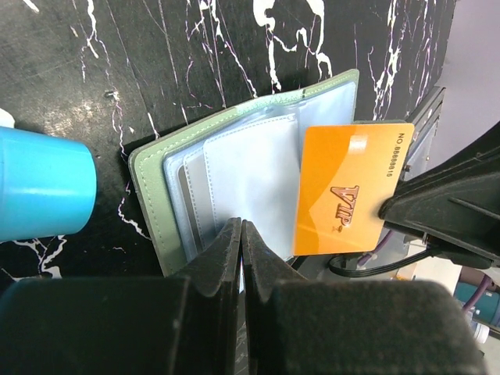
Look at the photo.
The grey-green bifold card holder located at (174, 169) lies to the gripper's left.
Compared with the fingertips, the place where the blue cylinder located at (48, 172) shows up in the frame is higher.
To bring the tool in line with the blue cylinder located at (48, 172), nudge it left.
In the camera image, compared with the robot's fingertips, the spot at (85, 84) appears higher.
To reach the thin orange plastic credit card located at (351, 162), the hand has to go right.
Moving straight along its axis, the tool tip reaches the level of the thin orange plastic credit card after 2.8 cm.
